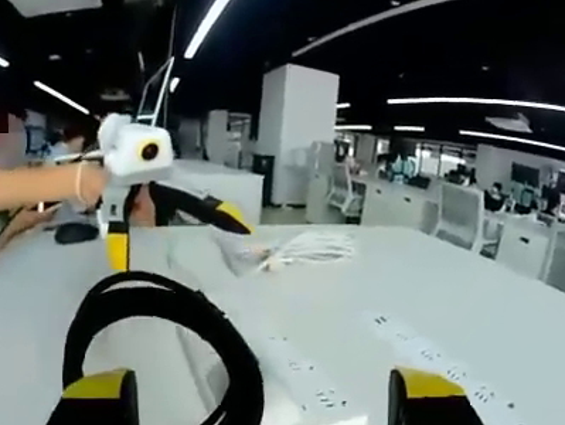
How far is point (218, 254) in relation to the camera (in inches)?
20.88

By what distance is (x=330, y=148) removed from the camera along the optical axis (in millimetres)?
4042

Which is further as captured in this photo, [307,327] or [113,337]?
[307,327]

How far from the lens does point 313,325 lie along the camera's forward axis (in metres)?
0.332

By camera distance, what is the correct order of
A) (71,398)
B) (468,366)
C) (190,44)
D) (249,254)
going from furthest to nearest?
1. (190,44)
2. (249,254)
3. (468,366)
4. (71,398)

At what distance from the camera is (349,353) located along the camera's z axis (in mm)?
282

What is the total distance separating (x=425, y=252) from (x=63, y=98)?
18.515ft

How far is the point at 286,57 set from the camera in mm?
4614

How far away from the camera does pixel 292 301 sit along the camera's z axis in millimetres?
384

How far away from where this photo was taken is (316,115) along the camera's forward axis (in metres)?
4.728

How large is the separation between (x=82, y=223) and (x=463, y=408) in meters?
0.701

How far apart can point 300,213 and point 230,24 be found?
3034mm

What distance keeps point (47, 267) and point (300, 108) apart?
4.694 metres

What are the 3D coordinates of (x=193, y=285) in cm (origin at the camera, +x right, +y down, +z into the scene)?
(-12.7, 10.3, 40.4)

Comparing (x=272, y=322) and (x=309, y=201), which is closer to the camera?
(x=272, y=322)

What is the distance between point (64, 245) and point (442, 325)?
2.181ft

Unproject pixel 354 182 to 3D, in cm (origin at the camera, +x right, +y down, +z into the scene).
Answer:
(82.2, -35.6, 334.6)

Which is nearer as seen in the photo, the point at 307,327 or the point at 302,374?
the point at 302,374

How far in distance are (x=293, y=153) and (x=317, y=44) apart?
179.4 centimetres

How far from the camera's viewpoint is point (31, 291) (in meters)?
0.293

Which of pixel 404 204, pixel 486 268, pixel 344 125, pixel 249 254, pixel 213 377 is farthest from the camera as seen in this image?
pixel 344 125

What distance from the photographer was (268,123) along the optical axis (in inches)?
194.93

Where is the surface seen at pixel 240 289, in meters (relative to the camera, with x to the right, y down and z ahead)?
(-0.059, 0.107, 0.405)
